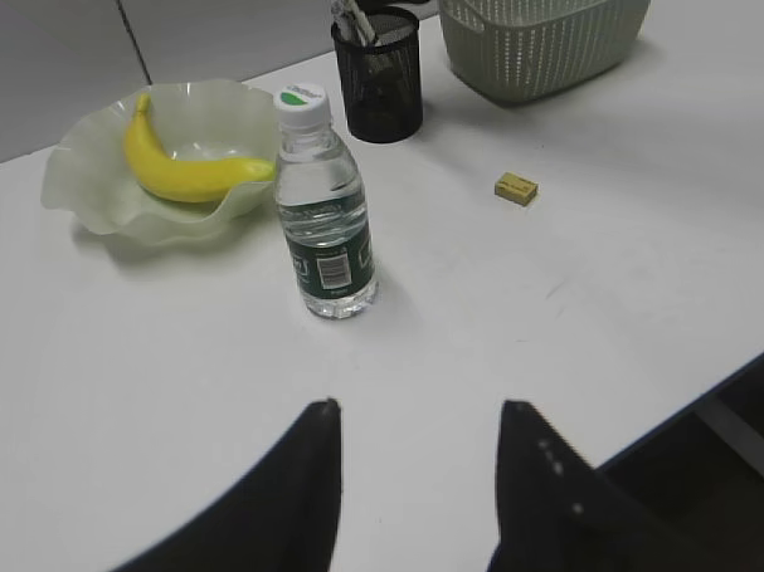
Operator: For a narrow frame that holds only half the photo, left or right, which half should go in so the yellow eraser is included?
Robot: right
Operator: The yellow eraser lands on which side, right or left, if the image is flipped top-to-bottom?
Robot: right
